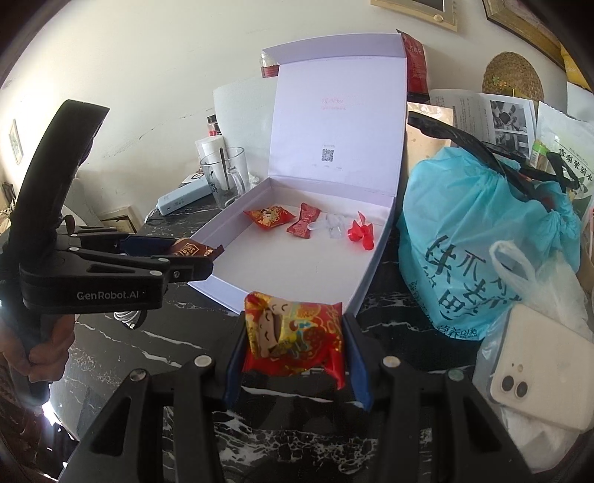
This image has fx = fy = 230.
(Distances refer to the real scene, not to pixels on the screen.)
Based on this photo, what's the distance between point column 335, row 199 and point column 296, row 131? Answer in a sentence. Taking depth into account, point column 335, row 199 and point column 296, row 131 are 5.2 in apart.
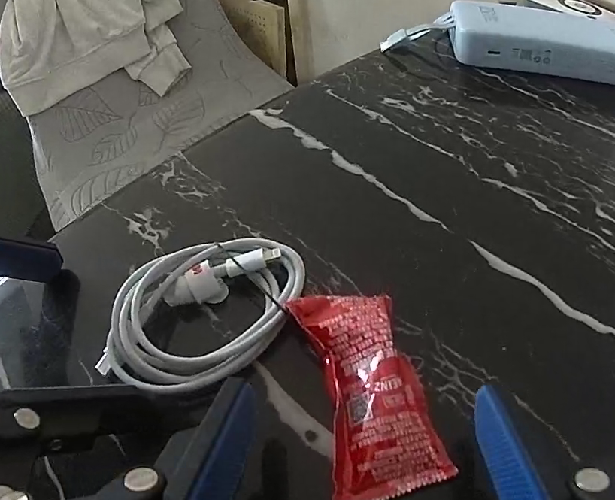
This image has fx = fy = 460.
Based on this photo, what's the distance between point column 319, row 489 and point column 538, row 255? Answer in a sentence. Taking depth into account, point column 319, row 489 and point column 538, row 255 are 4.9 in apart.
